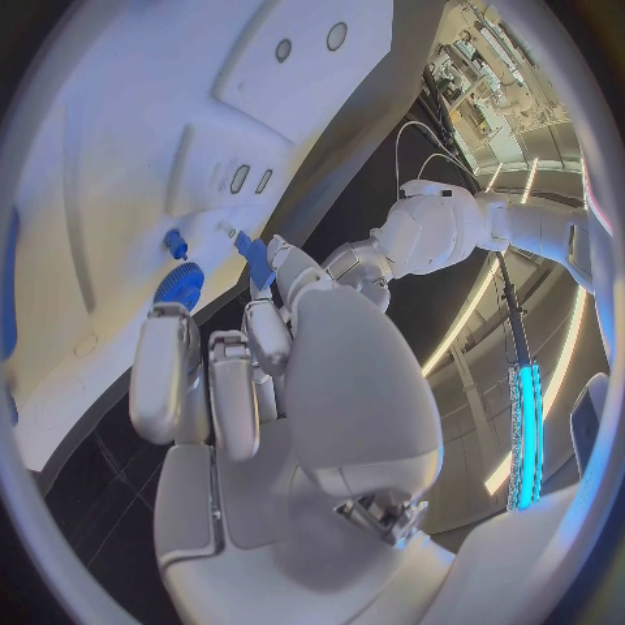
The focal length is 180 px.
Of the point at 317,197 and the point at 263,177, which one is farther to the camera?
the point at 317,197

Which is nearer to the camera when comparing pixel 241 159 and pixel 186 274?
pixel 241 159

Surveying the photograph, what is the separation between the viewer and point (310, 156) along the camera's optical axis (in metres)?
0.210

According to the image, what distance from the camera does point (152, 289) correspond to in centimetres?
12.4

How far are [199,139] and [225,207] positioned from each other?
6.8 centimetres

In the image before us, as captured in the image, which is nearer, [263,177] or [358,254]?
[263,177]

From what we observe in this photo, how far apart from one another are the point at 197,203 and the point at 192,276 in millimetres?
69

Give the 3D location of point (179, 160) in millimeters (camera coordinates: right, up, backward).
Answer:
(-75, 71, -72)

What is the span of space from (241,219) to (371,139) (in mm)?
397

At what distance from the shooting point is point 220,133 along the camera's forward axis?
82mm

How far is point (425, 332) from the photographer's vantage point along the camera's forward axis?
1023 mm

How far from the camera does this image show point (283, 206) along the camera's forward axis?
26.8cm

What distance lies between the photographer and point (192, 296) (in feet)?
0.532

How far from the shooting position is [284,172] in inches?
7.23

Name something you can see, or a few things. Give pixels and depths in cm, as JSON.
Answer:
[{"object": "blue gear", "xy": [180, 281], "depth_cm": 14.2}]

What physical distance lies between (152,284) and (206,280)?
9.6 centimetres

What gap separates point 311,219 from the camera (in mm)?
514

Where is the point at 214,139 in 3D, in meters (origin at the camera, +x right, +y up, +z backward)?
(-0.058, 0.087, -0.081)
